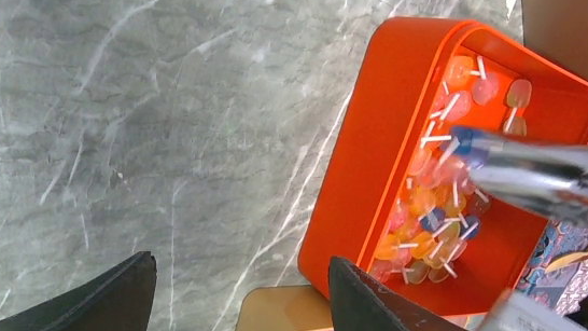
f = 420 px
TCP lateral offset to the orange tray seen at x=411, y=50 (inches; positive means left): -3
